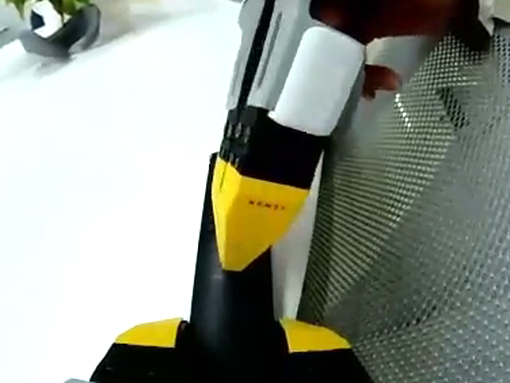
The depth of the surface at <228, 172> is 10.5 cm.
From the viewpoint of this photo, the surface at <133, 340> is 8.2 cm away.
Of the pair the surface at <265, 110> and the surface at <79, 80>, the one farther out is the surface at <79, 80>.
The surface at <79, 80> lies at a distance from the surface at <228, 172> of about 35.4 cm.
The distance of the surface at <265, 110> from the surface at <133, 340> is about 8.7 cm.
